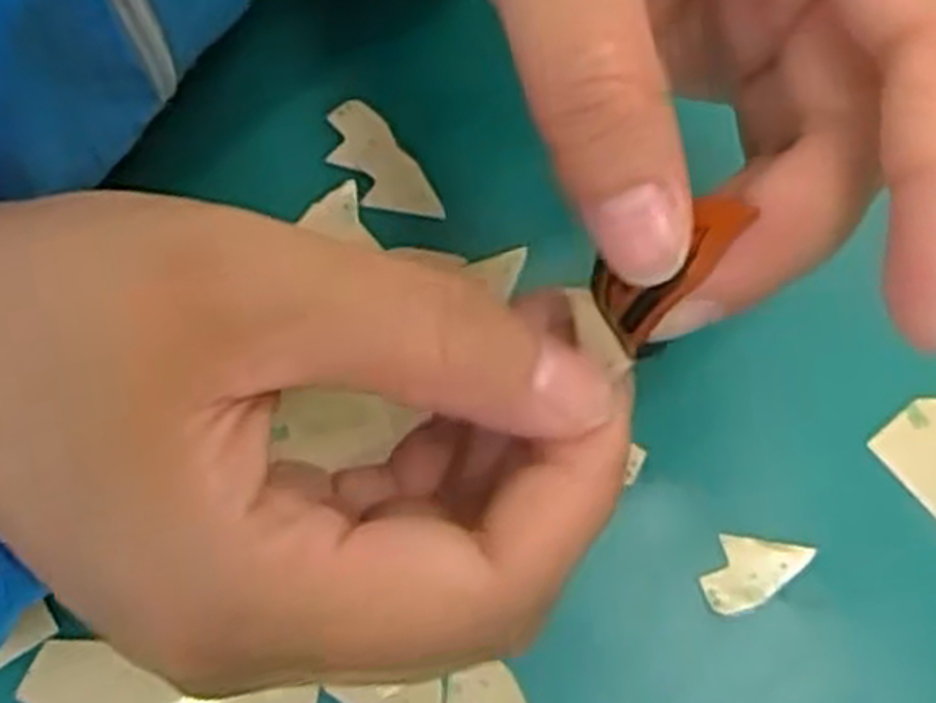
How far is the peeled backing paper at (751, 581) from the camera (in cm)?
26.7
